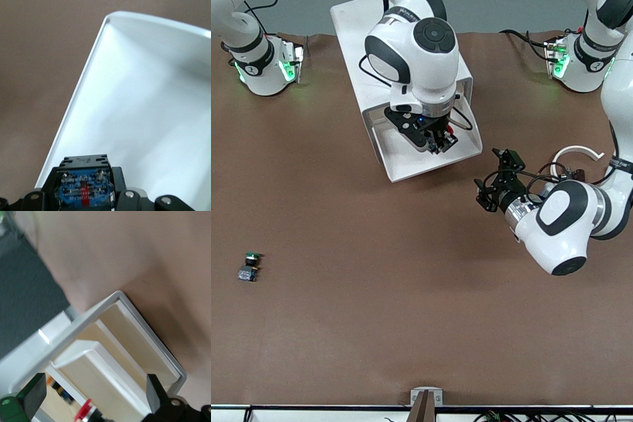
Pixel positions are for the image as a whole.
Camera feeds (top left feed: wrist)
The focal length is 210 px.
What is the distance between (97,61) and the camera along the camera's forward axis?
0.20 m

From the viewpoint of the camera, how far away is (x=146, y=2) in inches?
13.12

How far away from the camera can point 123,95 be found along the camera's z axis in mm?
217

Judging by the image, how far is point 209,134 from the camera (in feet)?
0.74

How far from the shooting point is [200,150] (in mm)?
230

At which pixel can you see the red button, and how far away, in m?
(83, 186), 0.139 m

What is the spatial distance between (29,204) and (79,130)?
0.10m

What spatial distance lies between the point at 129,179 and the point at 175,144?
0.214ft

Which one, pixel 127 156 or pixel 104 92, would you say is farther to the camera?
pixel 127 156

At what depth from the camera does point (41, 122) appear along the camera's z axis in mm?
355

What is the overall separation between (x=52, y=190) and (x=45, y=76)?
25.0 cm

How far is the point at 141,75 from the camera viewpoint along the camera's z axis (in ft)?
0.71

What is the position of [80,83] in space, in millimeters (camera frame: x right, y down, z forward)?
(-24, -21, 198)

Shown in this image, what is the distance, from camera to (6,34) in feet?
1.10

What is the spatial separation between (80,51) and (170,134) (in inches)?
7.80

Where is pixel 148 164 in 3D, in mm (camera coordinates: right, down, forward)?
(48, 67, 238)

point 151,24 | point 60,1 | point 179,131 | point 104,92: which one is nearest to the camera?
point 151,24

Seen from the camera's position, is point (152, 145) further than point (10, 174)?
No
